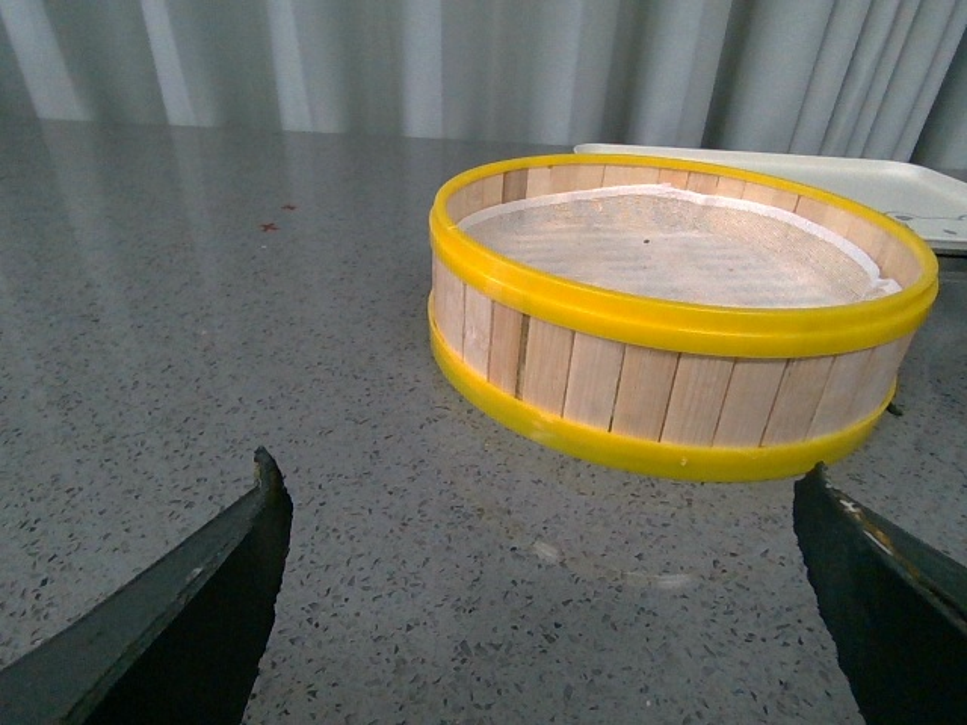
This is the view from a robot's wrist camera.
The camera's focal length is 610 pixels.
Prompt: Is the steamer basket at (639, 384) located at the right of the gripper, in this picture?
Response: Yes

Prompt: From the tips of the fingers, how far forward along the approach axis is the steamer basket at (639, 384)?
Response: Around 95 millimeters

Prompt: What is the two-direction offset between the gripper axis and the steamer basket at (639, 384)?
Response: Right by 44 millimeters and down by 35 millimeters

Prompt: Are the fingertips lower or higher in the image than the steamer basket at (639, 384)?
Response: Lower

